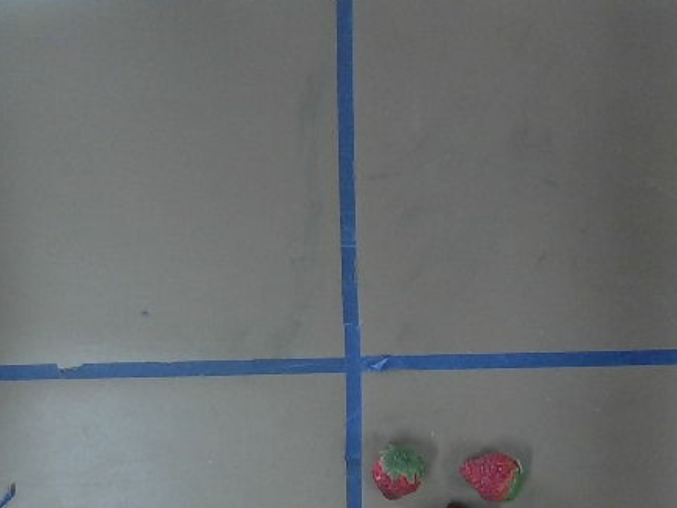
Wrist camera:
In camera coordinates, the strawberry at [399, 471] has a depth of 447 millimetres.
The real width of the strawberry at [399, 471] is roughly 30 millimetres.
